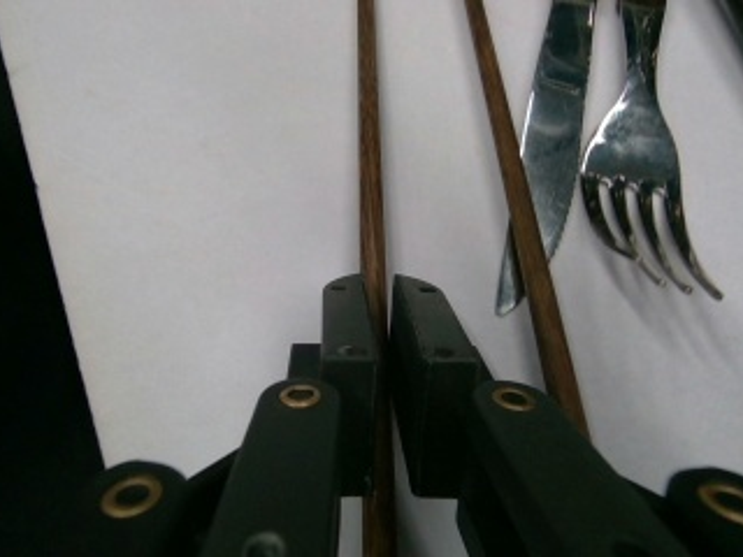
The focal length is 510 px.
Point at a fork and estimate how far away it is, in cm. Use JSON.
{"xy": [630, 168], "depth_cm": 12.6}
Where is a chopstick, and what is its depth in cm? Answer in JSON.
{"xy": [544, 307], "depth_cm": 11.2}
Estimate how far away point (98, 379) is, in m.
0.116
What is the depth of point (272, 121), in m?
0.147
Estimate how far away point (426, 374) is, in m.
0.068
